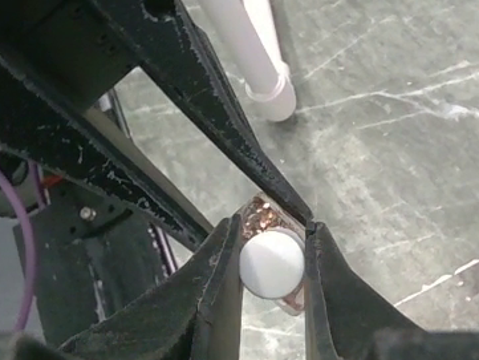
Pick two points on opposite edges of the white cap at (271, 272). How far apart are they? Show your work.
Physical size ≈ 1.5 cm
Edge pixels: (271, 230), (271, 298)
Size in pixels = 298 - 230 = 68 px
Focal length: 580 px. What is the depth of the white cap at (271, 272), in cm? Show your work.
Distance from the camera = focal length × physical size / size in pixels = 580 × 1.5 / 68 = 12.8 cm
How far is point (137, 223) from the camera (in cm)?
50.3
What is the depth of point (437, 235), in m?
0.432
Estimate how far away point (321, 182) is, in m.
0.474
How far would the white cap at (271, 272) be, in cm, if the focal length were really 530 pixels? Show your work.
Distance from the camera = focal length × physical size / size in pixels = 530 × 1.5 / 68 = 11.7 cm
